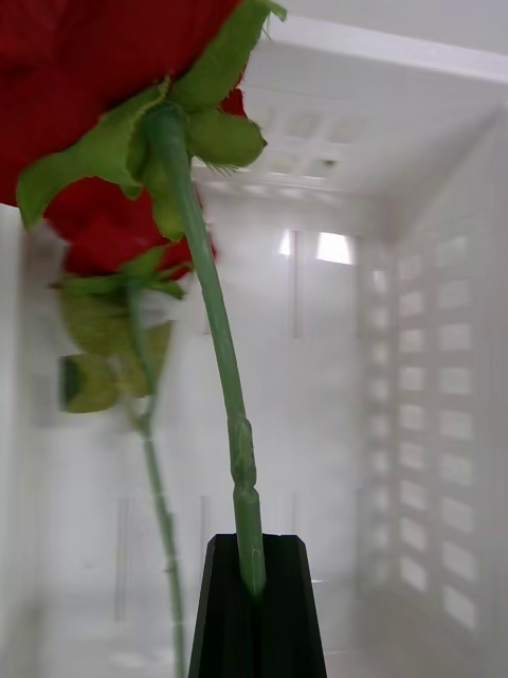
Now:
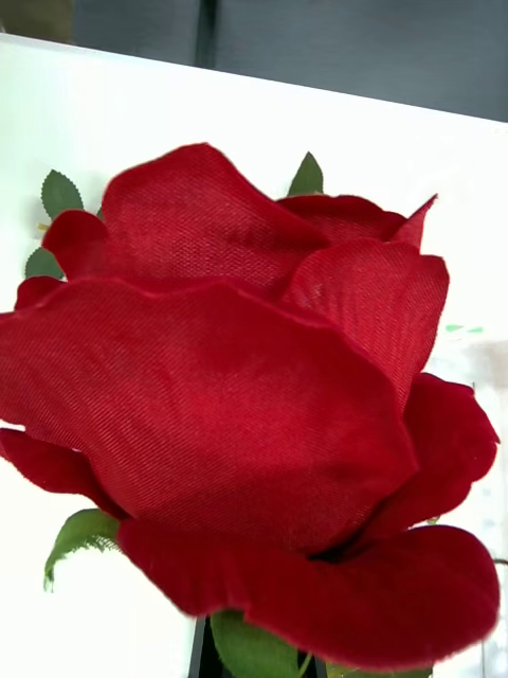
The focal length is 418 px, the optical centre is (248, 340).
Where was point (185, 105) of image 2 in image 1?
out of view
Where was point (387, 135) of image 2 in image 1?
out of view
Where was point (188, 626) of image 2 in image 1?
out of view
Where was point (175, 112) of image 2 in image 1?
out of view
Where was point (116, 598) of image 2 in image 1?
out of view
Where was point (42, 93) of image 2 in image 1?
out of view
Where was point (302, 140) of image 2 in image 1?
out of view
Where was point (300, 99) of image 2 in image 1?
out of view
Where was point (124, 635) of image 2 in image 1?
out of view
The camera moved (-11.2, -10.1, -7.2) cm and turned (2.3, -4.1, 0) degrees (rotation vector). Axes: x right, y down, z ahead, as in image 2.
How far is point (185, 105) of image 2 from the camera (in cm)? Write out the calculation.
Match in image 1: out of view, so can't triangulate
Depth ≈ 36.7 cm
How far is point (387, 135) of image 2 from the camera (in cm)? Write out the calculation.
Match in image 1: out of view, so can't triangulate
Depth ≈ 39.2 cm
